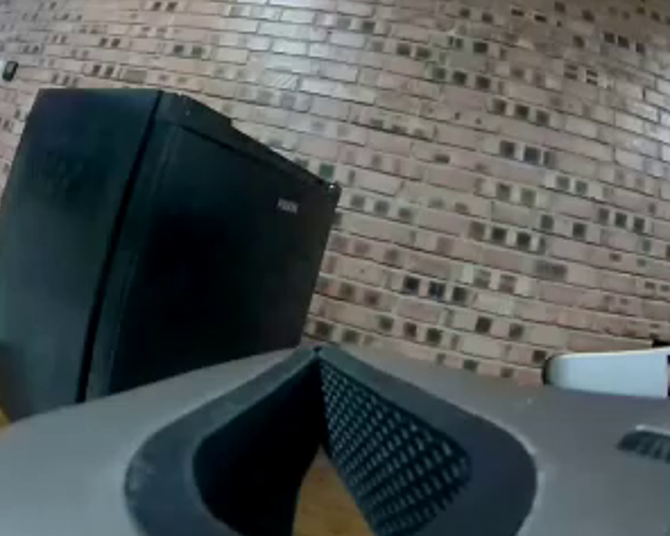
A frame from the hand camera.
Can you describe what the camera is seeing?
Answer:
A big, boxy appliance stands on the left in front of a wall, and everything looks tilted. Part of the gripper fills the bottom of the view, with a textured inner surface around an opening. A pale object with a rounded end is partly visible at the right edge.
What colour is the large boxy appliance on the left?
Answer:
The large boxy appliance is black.
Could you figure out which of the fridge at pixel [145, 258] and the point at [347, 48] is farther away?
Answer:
point at [347, 48]
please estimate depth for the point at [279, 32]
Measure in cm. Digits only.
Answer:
91.0
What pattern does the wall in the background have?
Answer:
The wall has a brick pattern, with rows of light bricks and scattered darker ones.
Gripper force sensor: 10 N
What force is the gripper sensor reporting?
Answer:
10 N
